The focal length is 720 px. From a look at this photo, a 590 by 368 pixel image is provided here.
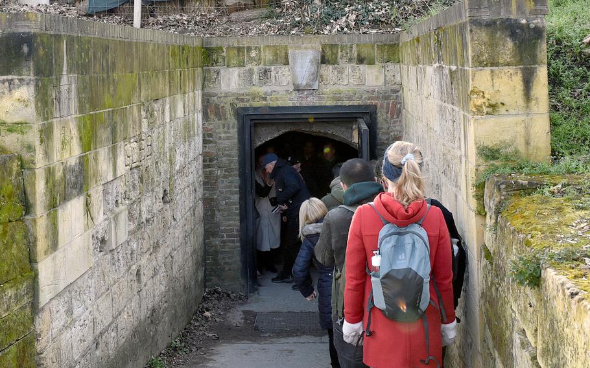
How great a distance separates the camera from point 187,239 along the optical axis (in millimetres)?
8398

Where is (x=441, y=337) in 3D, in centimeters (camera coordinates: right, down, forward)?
(80, 84, 394)

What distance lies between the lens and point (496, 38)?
13.8ft

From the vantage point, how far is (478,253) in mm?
4246

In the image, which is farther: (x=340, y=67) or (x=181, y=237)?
(x=340, y=67)

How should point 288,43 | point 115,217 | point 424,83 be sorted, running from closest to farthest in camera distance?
point 115,217 < point 424,83 < point 288,43

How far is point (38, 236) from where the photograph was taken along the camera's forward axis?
13.1 ft

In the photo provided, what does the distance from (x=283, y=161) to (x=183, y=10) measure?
588 centimetres

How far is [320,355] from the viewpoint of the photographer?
24.7 feet

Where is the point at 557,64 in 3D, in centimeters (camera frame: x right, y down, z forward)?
(196, -89, 538)

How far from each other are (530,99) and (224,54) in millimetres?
5906

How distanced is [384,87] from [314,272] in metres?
3.22

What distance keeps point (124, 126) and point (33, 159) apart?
1766mm

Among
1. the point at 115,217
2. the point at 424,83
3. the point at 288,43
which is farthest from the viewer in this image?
the point at 288,43

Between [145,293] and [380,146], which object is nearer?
[145,293]

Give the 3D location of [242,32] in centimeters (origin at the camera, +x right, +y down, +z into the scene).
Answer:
(-96, -281, 1330)

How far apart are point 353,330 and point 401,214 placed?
701 mm

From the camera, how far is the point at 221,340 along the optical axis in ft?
26.9

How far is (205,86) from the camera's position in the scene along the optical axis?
9.59 metres

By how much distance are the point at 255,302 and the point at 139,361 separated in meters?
3.67

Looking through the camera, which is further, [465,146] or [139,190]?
[139,190]

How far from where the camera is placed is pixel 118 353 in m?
5.50

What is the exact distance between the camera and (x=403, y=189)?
3.65 metres
